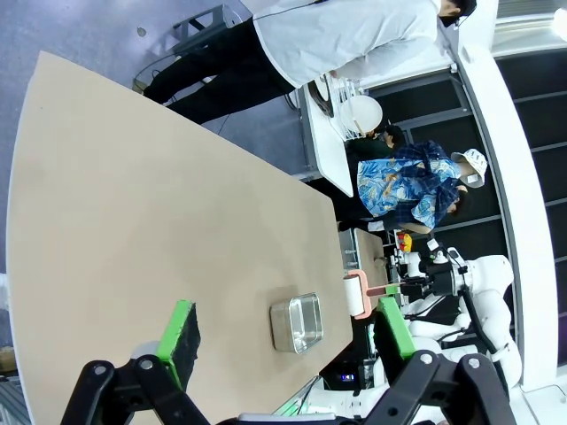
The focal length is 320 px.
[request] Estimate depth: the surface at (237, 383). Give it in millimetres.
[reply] 524 mm.
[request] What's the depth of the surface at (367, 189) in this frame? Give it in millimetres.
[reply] 2003 mm.
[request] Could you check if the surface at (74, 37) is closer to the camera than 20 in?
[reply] Nope.
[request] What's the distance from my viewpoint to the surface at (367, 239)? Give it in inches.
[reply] 93.9 in.
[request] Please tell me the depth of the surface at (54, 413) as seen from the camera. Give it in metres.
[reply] 0.229 m.
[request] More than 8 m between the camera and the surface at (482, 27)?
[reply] Nope.
